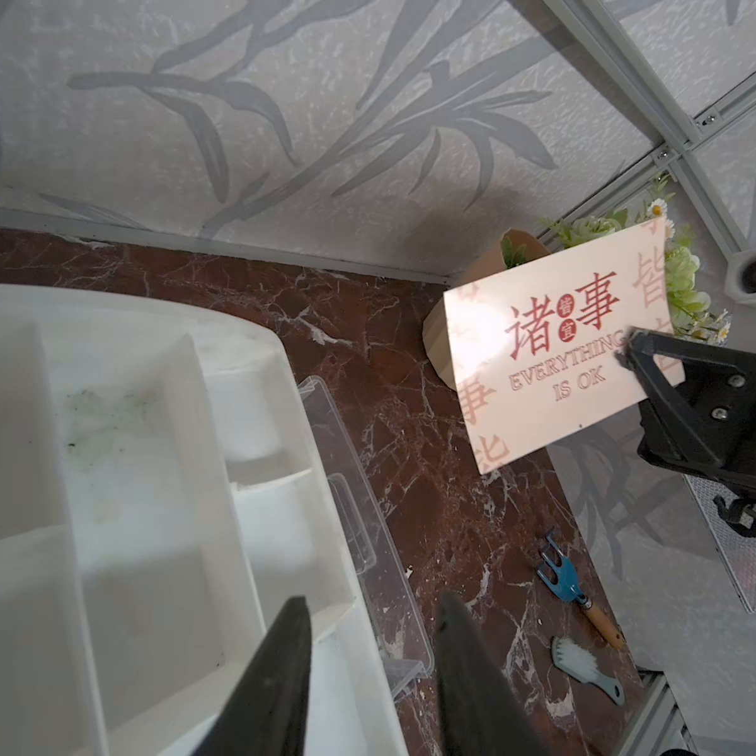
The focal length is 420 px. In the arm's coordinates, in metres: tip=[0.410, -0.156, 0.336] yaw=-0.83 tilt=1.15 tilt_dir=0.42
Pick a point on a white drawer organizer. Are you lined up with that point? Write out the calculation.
White drawer organizer: at (54, 515)
Where the gripper would land if lowered vertically: (220, 639)
Gap right in the picture ≈ -0.066 m
Gap up in the picture ≈ 0.026 m
Picture right, in the arm's axes = (cos(yaw), sin(yaw)) = (cos(-0.83), sin(-0.83)) = (0.675, -0.738)
Picture up, in the arm's axes = (-sin(yaw), cos(yaw)) = (0.738, 0.675)
Move = gap right × picture right + gap up × picture up = -0.066 × (0.675, -0.738) + 0.026 × (0.738, 0.675) = (-0.025, 0.066) m
Target = tip + move = (0.410, -0.156) + (-0.025, 0.066) = (0.385, -0.090) m
Distance to move = √((-0.025)² + 0.066²) = 0.071 m
Lined up (within 0.02 m)? 0.071 ≥ 0.02, so no
